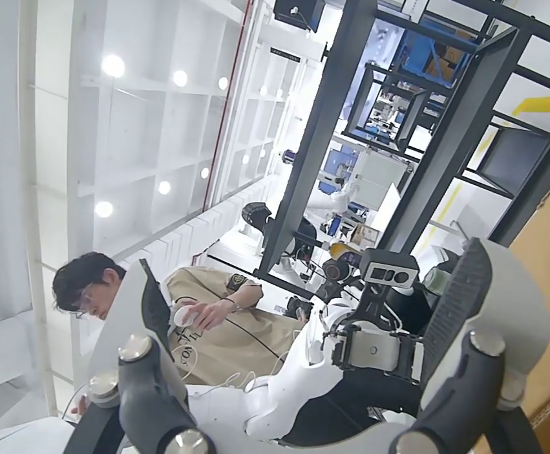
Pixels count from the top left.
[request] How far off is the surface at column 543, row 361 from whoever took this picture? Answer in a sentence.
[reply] Along the camera's viewing axis, the surface at column 543, row 361 is 7.3 inches out.
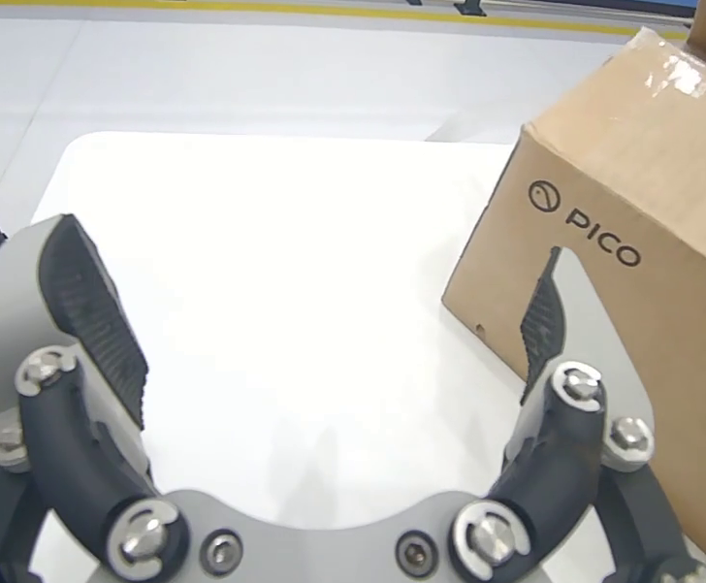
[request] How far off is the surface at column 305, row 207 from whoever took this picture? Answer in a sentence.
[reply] Along the camera's viewing axis, the surface at column 305, row 207 is 16.3 inches out.
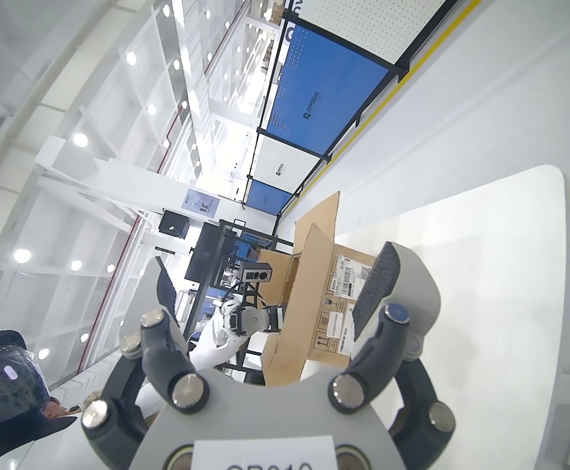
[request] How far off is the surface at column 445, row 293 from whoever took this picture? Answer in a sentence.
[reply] Along the camera's viewing axis, the surface at column 445, row 293 is 13.5 inches out.
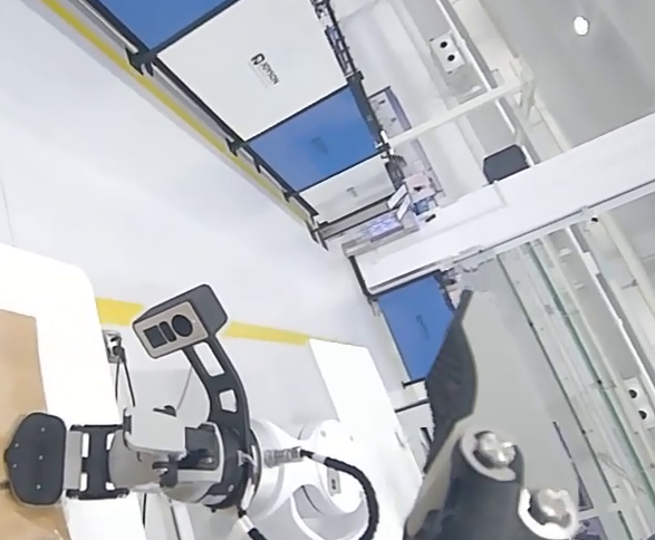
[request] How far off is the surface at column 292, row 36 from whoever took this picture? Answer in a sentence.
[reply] Along the camera's viewing axis, the surface at column 292, row 36 is 130.9 inches out.
